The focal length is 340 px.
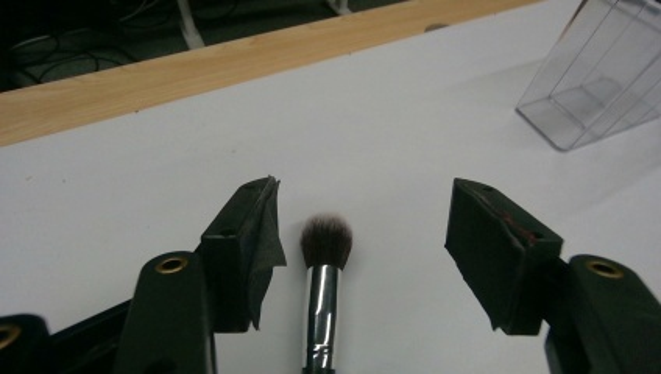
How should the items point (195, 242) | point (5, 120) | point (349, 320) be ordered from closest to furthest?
point (349, 320)
point (195, 242)
point (5, 120)

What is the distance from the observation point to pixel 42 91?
31.0 centimetres

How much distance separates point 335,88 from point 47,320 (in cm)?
25.8

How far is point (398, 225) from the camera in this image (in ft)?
0.747

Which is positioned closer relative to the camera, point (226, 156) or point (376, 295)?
point (376, 295)

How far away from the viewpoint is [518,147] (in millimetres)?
276

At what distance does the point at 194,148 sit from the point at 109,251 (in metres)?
0.091

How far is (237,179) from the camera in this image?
0.241 metres

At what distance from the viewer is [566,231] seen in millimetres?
232

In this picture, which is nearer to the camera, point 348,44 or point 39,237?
point 39,237

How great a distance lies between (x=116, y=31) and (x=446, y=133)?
175.5 cm

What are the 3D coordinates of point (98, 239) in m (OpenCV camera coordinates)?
(-0.144, 0.032, 0.209)

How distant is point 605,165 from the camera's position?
0.269m

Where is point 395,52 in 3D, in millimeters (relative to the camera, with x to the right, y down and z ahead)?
(65, -138, 344)

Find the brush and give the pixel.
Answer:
(323, 287)

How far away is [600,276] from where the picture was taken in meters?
0.064

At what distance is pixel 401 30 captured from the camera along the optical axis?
40.4cm

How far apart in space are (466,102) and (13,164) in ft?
1.177
